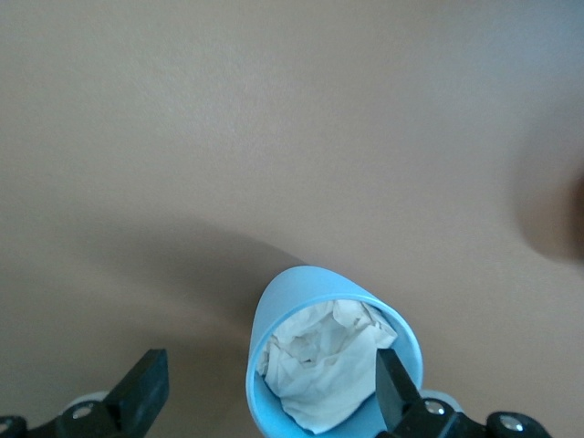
Q1. How far is the paper-stuffed cup at (332, 366) laterally from where the fingertips are in centimetres?
A1. right by 3.0

Q2. What's the approach-axis offset to the paper-stuffed cup at (332, 366) from the fingertips in centimetres?
A2. 2.2

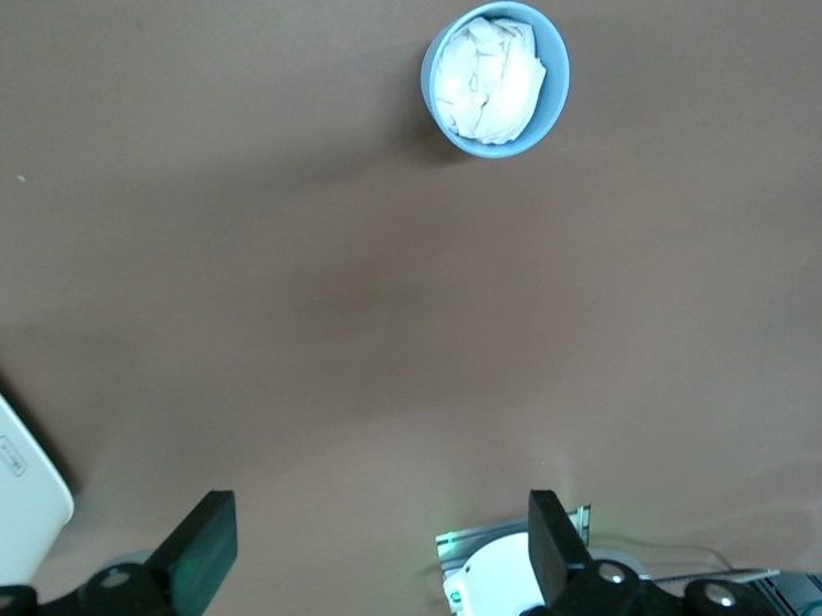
Q3. How far is the white appliance at (26, 494) laterally from where the fingertips are in centimetres?
A3. left by 31.6

Q4. What's the approach-axis offset to the white appliance at (26, 494) from the fingertips in centimetres?
A4. 24.0

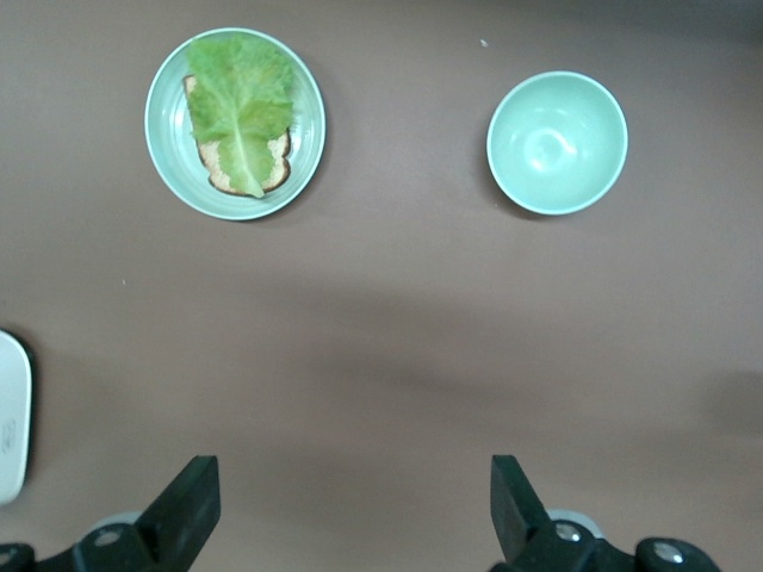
Q5. How far is the lettuce plate at (235, 123) laterally from where the fingertips are in centimetres?
A5. left by 14.7

Q6. What's the approach-axis offset to the green bowl at (557, 142) from the fingertips in centimetres?
A6. 33.6

